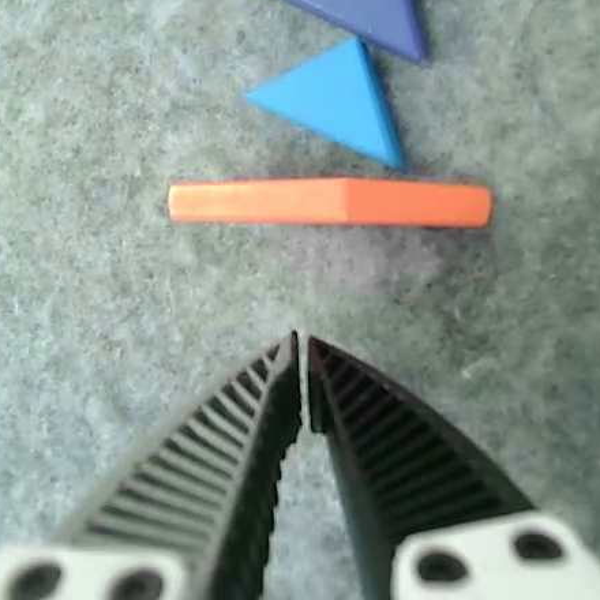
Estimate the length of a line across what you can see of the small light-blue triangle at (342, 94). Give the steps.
Real size ~ 2.6 cm
Edges: (323, 136), (365, 45)
Size in pixels = sqrt((365 - 323)**2 + (136 - 45)**2) = 100 px
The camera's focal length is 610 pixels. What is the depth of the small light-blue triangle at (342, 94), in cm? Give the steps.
Depth = focal length * real size / size in pixels = 610 * 2.6 / 100 = 15.9 cm
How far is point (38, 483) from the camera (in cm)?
21.0
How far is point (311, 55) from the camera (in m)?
0.180
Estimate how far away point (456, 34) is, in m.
0.163
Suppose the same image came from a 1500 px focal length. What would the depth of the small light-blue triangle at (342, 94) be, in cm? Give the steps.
Depth = focal length * real size / size in pixels = 1500 * 2.6 / 100 = 39.0 cm
